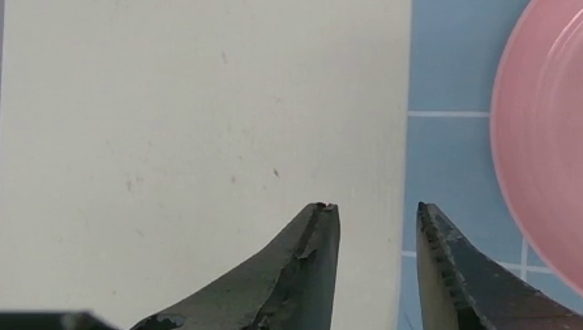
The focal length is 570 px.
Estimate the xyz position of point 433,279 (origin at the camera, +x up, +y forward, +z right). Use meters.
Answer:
(-0.020, 0.098, 0.025)

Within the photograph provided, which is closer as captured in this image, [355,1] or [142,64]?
[355,1]

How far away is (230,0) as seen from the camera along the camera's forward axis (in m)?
0.404

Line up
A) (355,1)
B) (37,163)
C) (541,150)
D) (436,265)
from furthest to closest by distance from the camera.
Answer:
1. (37,163)
2. (355,1)
3. (541,150)
4. (436,265)

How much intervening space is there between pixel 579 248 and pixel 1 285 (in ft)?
1.603

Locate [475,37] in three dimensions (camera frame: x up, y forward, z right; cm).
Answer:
(7.2, 30.5, 10.3)

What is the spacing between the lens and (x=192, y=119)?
423mm

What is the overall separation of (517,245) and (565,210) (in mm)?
36

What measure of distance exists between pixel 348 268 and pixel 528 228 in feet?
0.392

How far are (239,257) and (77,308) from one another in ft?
0.564

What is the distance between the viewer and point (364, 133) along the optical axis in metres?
0.345

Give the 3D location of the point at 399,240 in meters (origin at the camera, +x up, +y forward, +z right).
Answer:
(-0.045, 0.333, 0.065)

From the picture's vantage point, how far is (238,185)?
0.401m

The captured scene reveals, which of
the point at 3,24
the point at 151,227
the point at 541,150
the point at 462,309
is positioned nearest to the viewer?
the point at 462,309

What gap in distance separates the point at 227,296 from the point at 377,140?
10.36 inches

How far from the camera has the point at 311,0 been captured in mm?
367

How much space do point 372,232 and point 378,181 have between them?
3.1 centimetres

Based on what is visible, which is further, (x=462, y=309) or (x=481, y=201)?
(x=481, y=201)

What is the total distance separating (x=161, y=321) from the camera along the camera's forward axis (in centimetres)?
7.6

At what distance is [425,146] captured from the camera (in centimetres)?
32.3

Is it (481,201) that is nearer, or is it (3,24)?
(481,201)

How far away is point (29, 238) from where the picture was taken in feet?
1.721

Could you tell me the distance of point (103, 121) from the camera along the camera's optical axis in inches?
18.67
